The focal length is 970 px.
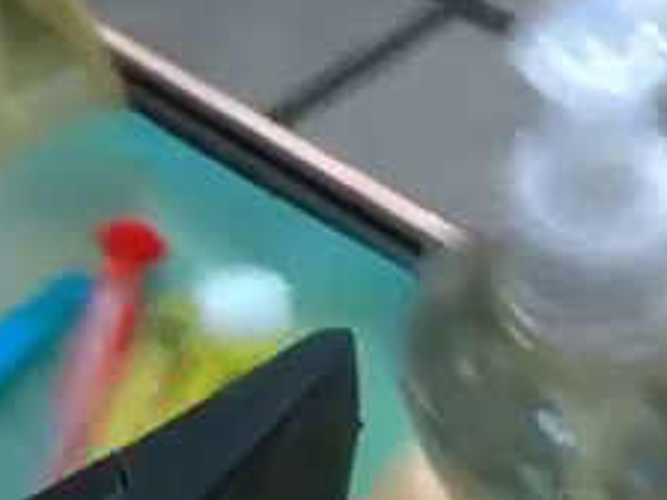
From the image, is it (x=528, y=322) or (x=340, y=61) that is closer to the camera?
(x=528, y=322)

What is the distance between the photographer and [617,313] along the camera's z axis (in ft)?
0.42

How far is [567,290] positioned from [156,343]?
0.29 m

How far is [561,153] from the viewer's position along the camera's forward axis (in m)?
0.12

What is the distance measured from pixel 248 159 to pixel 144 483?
0.40m

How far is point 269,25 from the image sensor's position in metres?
2.12

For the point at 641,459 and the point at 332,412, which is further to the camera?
the point at 641,459

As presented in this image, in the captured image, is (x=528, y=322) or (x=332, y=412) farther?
(x=528, y=322)

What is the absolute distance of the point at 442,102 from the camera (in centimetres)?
185.6

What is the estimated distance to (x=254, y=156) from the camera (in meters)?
0.47

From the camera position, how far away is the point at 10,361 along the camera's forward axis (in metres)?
0.41

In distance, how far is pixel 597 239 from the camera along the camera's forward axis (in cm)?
12.4

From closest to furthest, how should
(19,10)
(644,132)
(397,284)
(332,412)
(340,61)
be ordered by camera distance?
(332,412), (644,132), (397,284), (19,10), (340,61)

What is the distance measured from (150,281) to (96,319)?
3.1cm

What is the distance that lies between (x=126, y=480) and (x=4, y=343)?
0.36m

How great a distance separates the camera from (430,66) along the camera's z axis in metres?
1.94

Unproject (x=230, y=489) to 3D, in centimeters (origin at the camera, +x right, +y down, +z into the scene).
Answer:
(-0.7, 1.8, 7.6)

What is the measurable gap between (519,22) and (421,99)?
0.32 m

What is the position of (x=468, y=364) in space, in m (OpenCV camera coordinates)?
(0.020, 0.017, 0.143)

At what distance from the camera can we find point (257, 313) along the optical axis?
377 millimetres

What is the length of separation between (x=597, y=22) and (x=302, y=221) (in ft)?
0.90

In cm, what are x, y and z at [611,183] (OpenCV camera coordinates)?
(3.6, -0.9, 12.1)

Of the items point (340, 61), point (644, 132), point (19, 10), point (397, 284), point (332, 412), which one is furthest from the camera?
point (340, 61)
